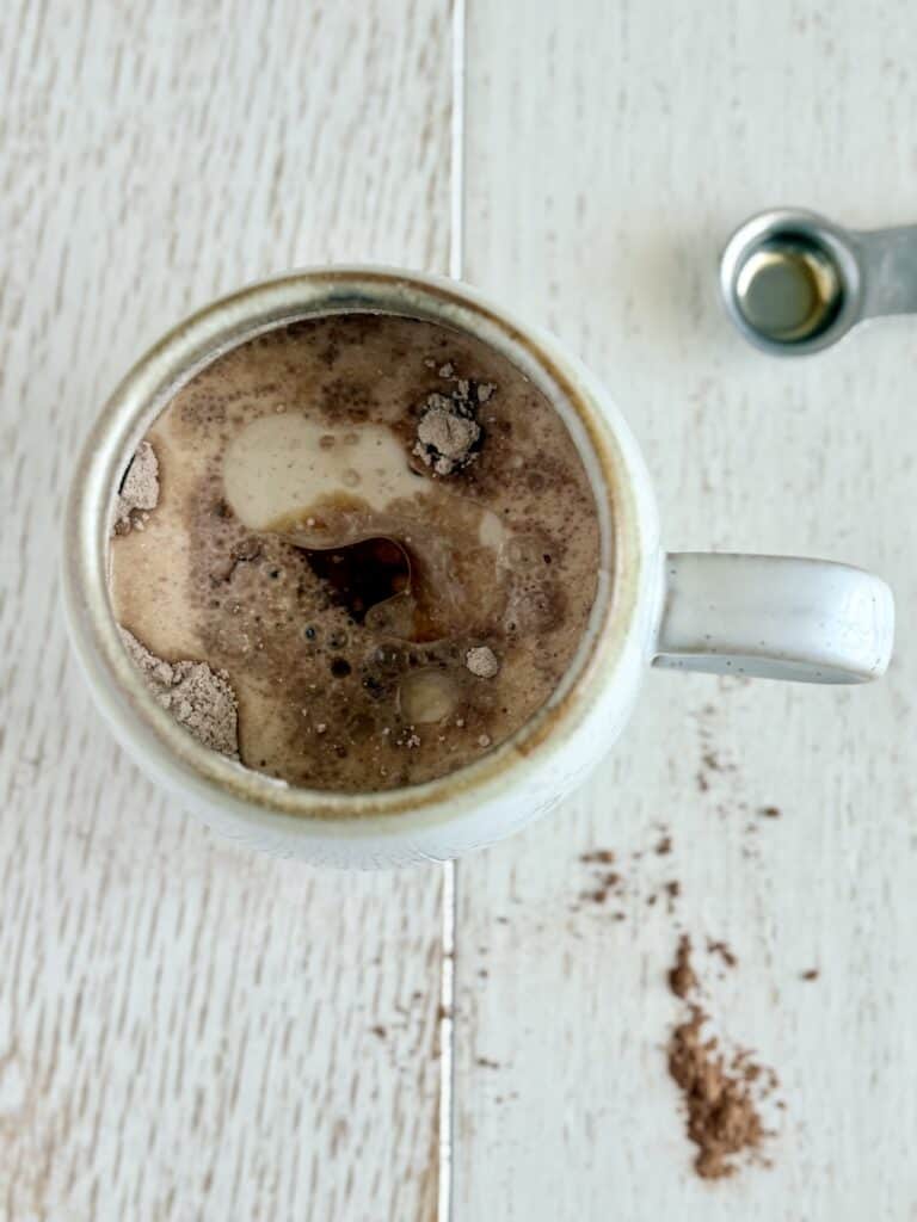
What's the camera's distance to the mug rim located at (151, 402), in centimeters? Around 34.4 centimeters.
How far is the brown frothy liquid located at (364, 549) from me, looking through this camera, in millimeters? Maybe 375 millimeters.
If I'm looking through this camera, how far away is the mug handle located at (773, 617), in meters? Somewhere near 0.342 meters.
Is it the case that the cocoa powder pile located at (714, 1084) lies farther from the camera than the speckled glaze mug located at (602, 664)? Yep
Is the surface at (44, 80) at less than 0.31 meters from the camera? Nope
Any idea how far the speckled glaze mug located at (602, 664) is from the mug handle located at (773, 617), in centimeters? ~2.7 centimeters
